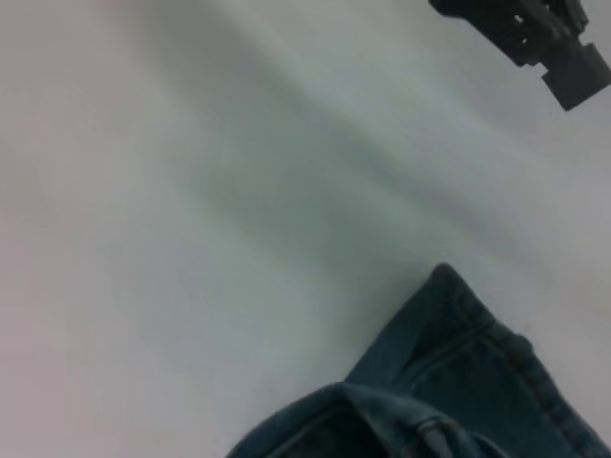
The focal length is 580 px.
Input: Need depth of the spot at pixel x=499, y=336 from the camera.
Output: About 30.8cm.
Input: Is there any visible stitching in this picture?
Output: Yes, along the seams.
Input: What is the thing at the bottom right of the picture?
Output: It is a piece of dark blue denim fabric, probably a garment.
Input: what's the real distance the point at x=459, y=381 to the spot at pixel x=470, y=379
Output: About 0.6cm.
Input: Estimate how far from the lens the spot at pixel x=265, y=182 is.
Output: About 30.2cm.
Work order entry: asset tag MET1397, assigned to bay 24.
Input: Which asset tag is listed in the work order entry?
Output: The asset tag listed is MET1397.
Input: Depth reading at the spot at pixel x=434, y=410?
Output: About 27.5cm.
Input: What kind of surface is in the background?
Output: A plain, smooth, pale surface.
